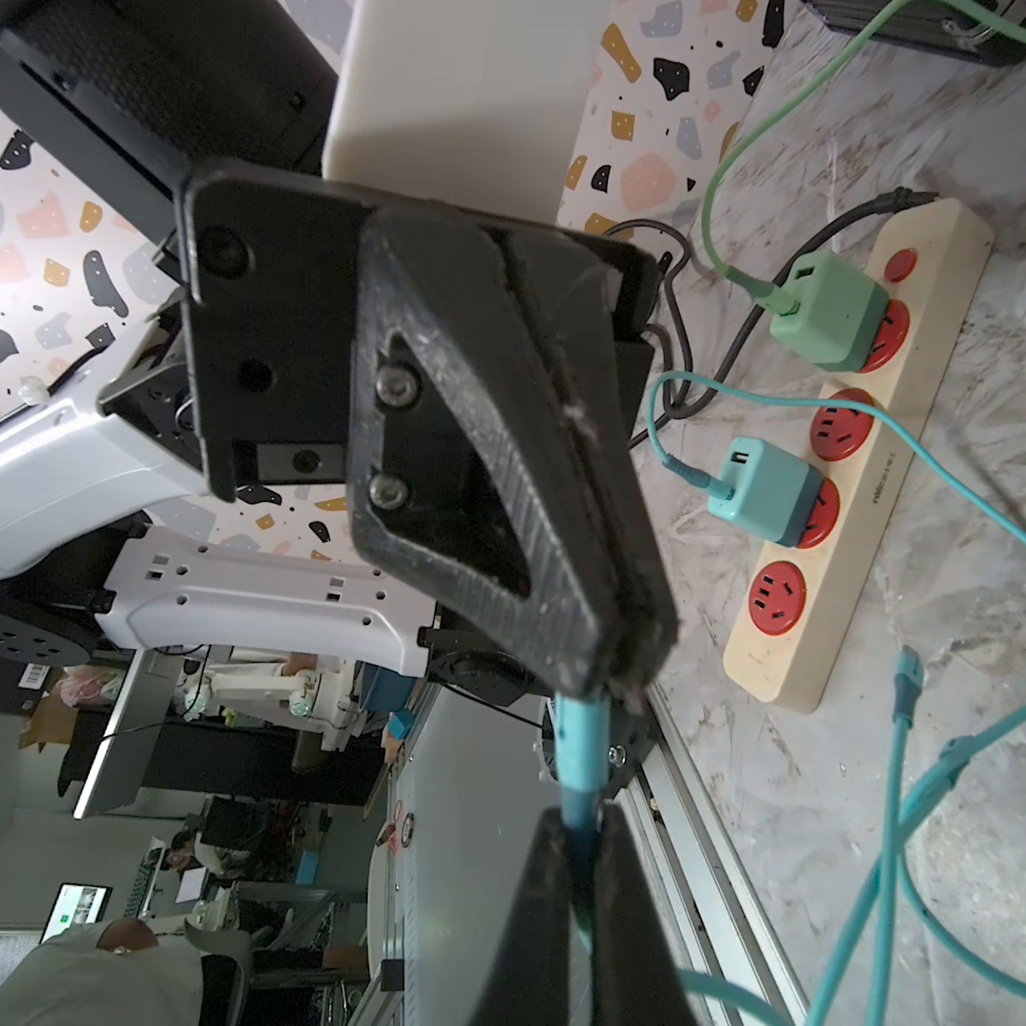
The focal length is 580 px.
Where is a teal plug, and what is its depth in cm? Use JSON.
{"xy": [774, 482], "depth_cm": 28.0}
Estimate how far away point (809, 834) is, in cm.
27.8
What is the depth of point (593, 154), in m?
0.598
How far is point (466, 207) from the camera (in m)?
0.119
